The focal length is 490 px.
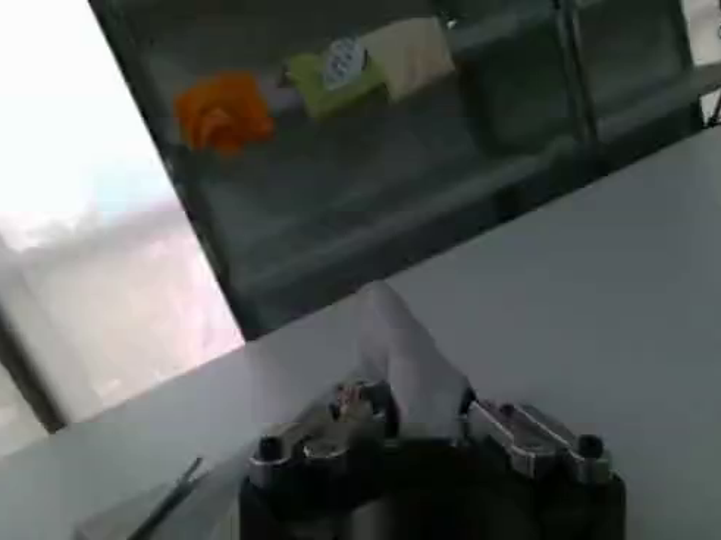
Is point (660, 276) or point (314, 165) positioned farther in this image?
point (314, 165)

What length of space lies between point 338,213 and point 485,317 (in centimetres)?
102.8

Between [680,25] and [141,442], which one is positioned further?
[680,25]

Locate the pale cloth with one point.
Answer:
(408, 352)

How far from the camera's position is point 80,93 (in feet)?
4.72

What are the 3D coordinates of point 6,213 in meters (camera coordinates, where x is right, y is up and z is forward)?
(-1.027, 0.164, 1.458)

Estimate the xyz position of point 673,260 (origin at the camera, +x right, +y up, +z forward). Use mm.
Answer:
(275, 8, 409)

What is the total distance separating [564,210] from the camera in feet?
2.05

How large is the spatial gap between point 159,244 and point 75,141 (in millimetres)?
372

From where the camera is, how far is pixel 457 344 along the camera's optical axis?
0.41m

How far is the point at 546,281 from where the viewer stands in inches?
18.00

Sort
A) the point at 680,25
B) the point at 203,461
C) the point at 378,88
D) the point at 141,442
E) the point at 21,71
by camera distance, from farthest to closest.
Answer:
1. the point at 680,25
2. the point at 21,71
3. the point at 378,88
4. the point at 141,442
5. the point at 203,461

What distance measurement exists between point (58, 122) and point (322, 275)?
877 mm

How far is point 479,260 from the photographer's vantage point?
574 mm

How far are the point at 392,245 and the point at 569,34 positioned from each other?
0.76m

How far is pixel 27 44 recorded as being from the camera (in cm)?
138.7

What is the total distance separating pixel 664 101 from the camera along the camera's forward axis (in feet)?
4.62

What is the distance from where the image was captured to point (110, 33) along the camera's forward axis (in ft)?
4.23
